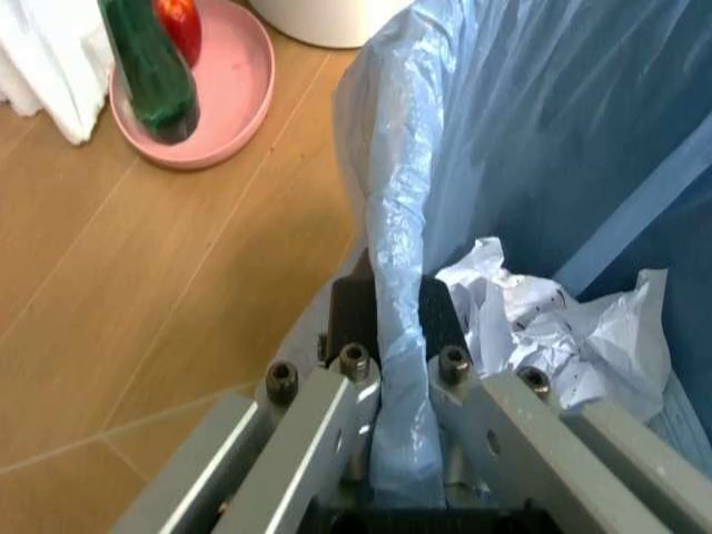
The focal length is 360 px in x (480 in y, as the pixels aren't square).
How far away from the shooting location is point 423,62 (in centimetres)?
10.1

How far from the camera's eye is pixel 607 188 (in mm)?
197

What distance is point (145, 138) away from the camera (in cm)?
45.6

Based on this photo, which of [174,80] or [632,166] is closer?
[632,166]

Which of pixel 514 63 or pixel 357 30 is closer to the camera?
pixel 514 63

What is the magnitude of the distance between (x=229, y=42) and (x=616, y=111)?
0.492 meters

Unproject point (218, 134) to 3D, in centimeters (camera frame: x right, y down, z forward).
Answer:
(-17.7, -13.3, 47.4)

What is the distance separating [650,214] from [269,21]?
0.509m

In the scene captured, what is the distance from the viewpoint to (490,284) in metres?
0.203

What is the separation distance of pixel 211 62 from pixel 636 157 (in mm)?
504

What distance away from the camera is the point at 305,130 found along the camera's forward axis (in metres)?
0.488

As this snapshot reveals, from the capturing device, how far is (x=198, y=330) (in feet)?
1.309

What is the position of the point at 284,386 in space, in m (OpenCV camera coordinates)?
(-0.016, 0.021, 0.086)

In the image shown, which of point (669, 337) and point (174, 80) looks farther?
point (174, 80)

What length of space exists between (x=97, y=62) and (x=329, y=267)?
34.6 centimetres

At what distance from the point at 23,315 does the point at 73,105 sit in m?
0.191

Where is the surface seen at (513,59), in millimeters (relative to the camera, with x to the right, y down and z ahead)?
(73, -72, 164)

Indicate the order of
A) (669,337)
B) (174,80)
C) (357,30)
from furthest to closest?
(357,30) > (174,80) > (669,337)

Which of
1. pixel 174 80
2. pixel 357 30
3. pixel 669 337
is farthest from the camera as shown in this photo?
pixel 357 30

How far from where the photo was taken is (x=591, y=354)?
0.705 feet

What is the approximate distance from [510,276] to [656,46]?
10.9 centimetres

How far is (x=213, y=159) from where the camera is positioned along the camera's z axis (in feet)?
1.485

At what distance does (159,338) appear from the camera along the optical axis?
39.4 centimetres
